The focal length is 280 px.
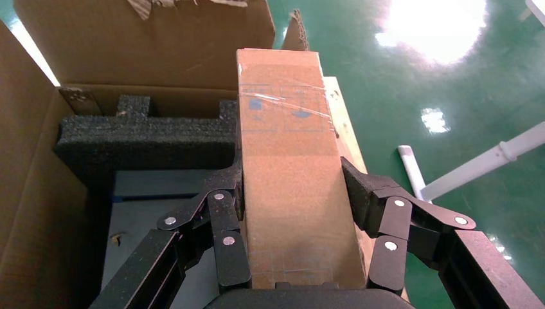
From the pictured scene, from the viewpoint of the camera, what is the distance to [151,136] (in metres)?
0.38

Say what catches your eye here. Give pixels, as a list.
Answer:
- box [289, 174]
